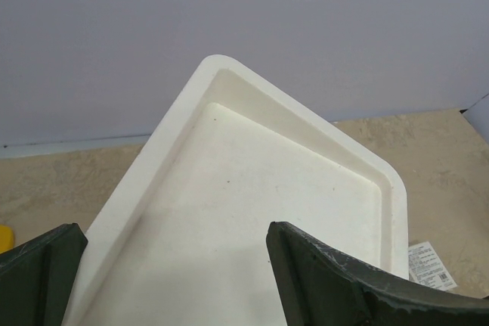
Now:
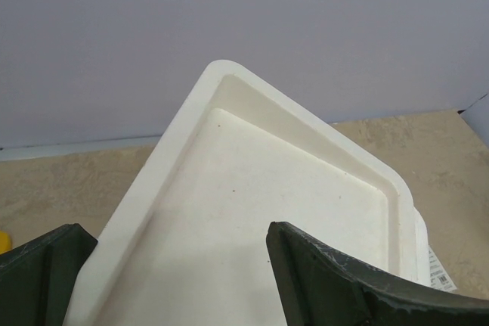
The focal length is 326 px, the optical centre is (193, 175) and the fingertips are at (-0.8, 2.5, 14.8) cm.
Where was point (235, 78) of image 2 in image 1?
[230, 72]
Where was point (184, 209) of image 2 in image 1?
[180, 201]
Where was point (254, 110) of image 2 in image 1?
[246, 104]
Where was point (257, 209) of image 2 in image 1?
[252, 200]
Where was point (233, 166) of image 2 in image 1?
[225, 157]
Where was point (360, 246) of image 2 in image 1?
[352, 236]
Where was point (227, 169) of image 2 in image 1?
[222, 162]
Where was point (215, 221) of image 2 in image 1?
[210, 211]
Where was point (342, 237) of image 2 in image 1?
[335, 228]
